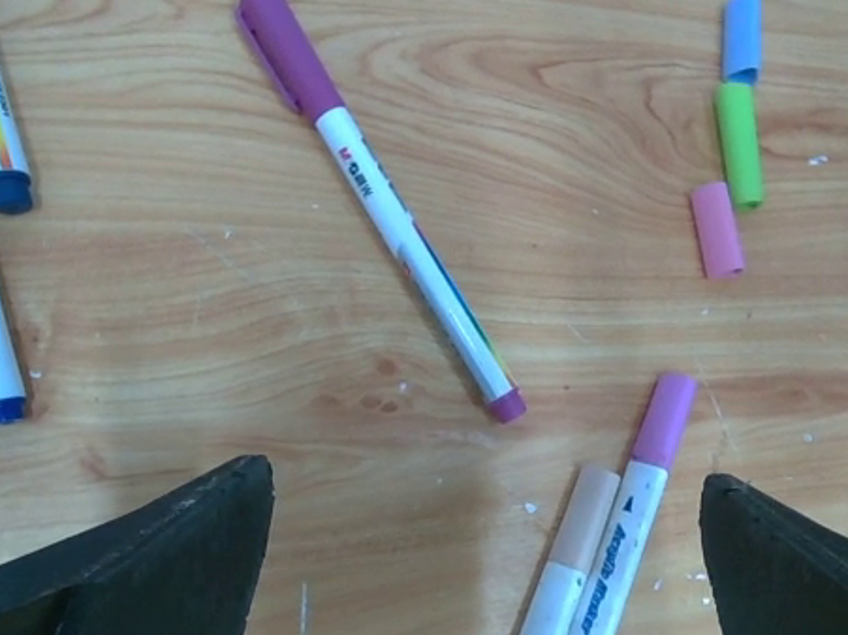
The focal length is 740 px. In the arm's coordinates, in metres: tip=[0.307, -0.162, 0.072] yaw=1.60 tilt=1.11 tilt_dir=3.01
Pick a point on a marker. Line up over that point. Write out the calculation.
Marker: at (273, 30)
Spot straight below the gripper: (419, 501)
Error right in the image: about -0.050 m
Error up in the image: about 0.126 m
Image right, in the arm's axes = (cos(yaw), sin(yaw)) = (cos(1.60), sin(1.60)) = (-0.029, 1.000)
Image up, in the arm's axes = (-sin(yaw), cos(yaw)) = (-1.000, -0.029)
Move = error right * image right + error up * image up = -0.050 * (-0.029, 1.000) + 0.126 * (-1.000, -0.029) = (-0.125, -0.054) m
Goal = tip + move = (0.307, -0.162) + (-0.125, -0.054) = (0.182, -0.216) m
Distance to move = sqrt((-0.125)^2 + (-0.054)^2) = 0.136 m
Lined up before the move (within 0.02 m)? 0.136 >= 0.02, so no
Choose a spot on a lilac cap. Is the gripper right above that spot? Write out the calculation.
Lilac cap: at (670, 406)
Spot straight below the gripper: (419, 501)
Error right in the image: about 0.074 m
Error up in the image: about 0.031 m
Image right, in the arm's axes = (cos(yaw), sin(yaw)) = (cos(1.60), sin(1.60)) = (-0.029, 1.000)
Image up, in the arm's axes = (-sin(yaw), cos(yaw)) = (-1.000, -0.029)
Move = error right * image right + error up * image up = 0.074 * (-0.029, 1.000) + 0.031 * (-1.000, -0.029) = (-0.033, 0.073) m
Goal = tip + move = (0.307, -0.162) + (-0.033, 0.073) = (0.274, -0.089) m
Distance to move = sqrt((-0.033)^2 + 0.073^2) = 0.080 m
Lined up (within 0.02 m)? 0.080 >= 0.02, so no
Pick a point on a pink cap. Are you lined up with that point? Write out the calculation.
Pink cap: at (711, 200)
Spot straight below the gripper: (419, 501)
Error right in the image: about 0.090 m
Error up in the image: about 0.101 m
Image right, in the arm's axes = (cos(yaw), sin(yaw)) = (cos(1.60), sin(1.60)) = (-0.029, 1.000)
Image up, in the arm's axes = (-sin(yaw), cos(yaw)) = (-1.000, -0.029)
Move = error right * image right + error up * image up = 0.090 * (-0.029, 1.000) + 0.101 * (-1.000, -0.029) = (-0.104, 0.087) m
Goal = tip + move = (0.307, -0.162) + (-0.104, 0.087) = (0.203, -0.075) m
Distance to move = sqrt((-0.104)^2 + 0.087^2) = 0.136 m
Lined up (within 0.02 m)? 0.136 >= 0.02, so no
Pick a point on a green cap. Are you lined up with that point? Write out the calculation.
Green cap: at (736, 96)
Spot straight below the gripper: (419, 501)
Error right in the image: about 0.099 m
Error up in the image: about 0.139 m
Image right, in the arm's axes = (cos(yaw), sin(yaw)) = (cos(1.60), sin(1.60)) = (-0.029, 1.000)
Image up, in the arm's axes = (-sin(yaw), cos(yaw)) = (-1.000, -0.029)
Move = error right * image right + error up * image up = 0.099 * (-0.029, 1.000) + 0.139 * (-1.000, -0.029) = (-0.142, 0.095) m
Goal = tip + move = (0.307, -0.162) + (-0.142, 0.095) = (0.165, -0.067) m
Distance to move = sqrt((-0.142)^2 + 0.095^2) = 0.171 m
Lined up (within 0.02 m)? 0.171 >= 0.02, so no
